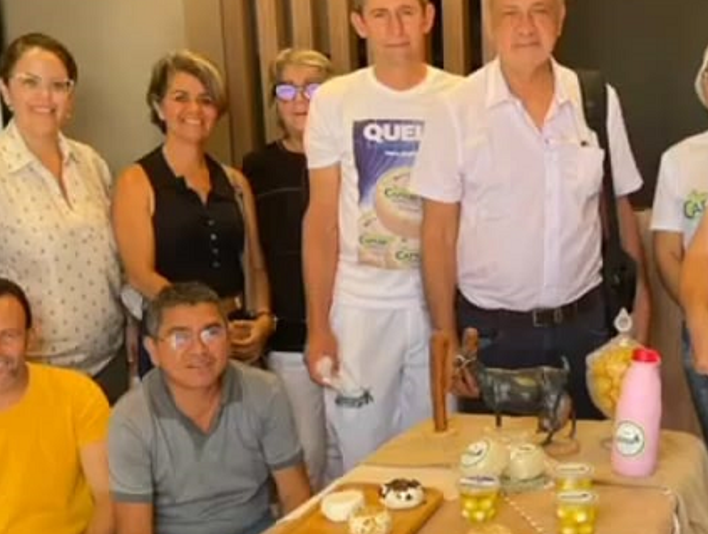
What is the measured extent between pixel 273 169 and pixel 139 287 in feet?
1.52

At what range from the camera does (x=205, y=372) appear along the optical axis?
7.45 feet

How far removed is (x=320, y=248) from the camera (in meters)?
2.83

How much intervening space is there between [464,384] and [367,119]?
2.34ft

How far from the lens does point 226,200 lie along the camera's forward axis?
10.00ft

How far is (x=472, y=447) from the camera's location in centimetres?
194

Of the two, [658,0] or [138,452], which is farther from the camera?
[658,0]

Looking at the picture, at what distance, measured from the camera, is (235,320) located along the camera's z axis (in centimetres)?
306

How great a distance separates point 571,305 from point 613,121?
0.43m

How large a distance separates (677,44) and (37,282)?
3028 mm

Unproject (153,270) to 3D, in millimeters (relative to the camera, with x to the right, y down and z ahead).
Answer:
(-494, 11, 2983)

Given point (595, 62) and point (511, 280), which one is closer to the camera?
point (511, 280)

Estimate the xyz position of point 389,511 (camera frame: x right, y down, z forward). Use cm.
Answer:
(5, 38, 182)

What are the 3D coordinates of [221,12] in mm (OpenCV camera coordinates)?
(-391, -759, 3659)

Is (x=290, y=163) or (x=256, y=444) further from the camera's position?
(x=290, y=163)

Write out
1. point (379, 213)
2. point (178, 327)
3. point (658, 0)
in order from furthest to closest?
point (658, 0) → point (379, 213) → point (178, 327)

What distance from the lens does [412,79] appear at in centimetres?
274

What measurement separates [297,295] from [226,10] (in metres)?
1.05

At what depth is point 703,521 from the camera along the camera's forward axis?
77.4 inches

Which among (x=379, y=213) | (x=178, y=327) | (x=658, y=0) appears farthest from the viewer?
(x=658, y=0)

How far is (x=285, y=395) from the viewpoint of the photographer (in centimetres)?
240

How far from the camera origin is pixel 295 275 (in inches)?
121

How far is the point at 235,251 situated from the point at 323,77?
51cm
